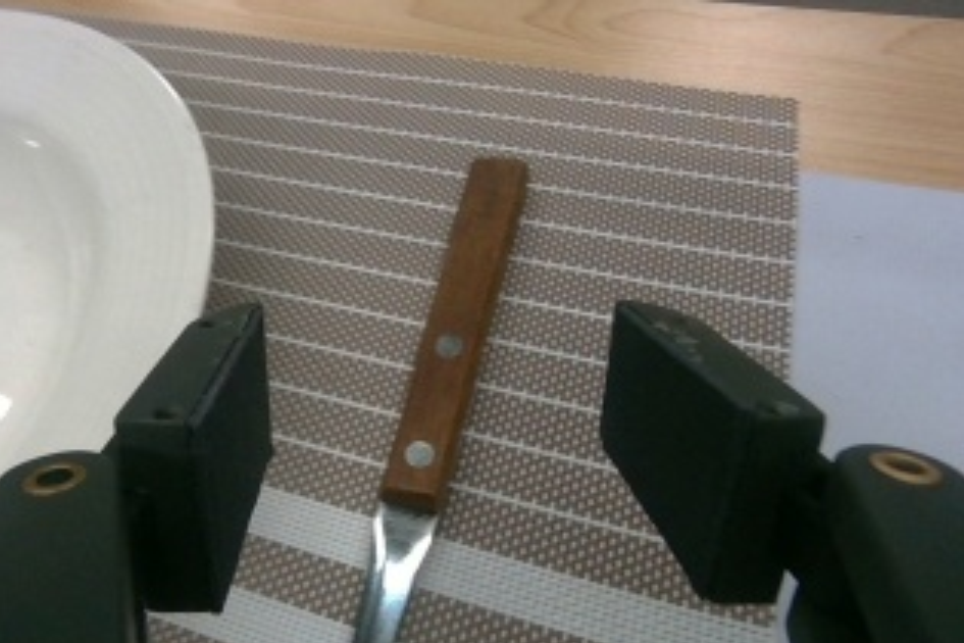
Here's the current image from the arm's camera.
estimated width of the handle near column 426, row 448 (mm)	13
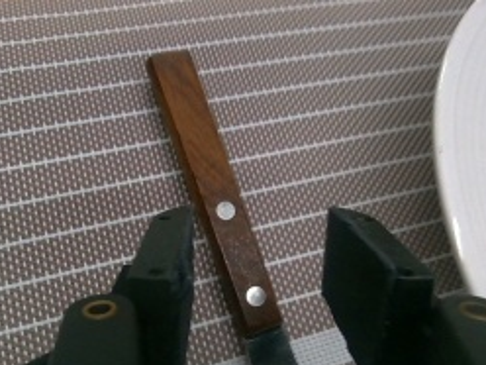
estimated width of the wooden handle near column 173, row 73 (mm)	14
